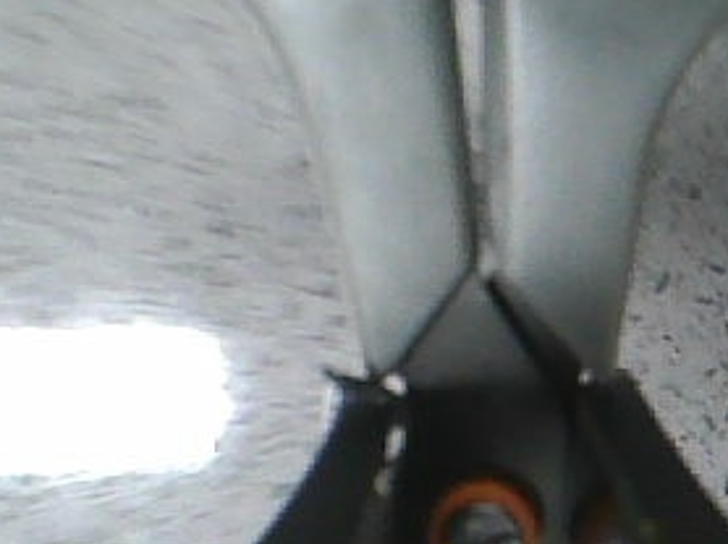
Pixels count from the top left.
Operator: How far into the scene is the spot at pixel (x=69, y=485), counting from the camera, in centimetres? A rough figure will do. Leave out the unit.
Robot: 24
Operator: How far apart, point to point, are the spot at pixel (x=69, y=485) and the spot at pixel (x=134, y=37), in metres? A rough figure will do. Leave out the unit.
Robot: 0.08
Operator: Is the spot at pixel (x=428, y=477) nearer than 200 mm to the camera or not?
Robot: yes
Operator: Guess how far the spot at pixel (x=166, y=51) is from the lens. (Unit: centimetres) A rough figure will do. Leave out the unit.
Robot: 23
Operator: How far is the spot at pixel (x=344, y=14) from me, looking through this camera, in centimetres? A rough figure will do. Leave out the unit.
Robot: 10
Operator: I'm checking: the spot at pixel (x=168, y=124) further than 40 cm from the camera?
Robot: no
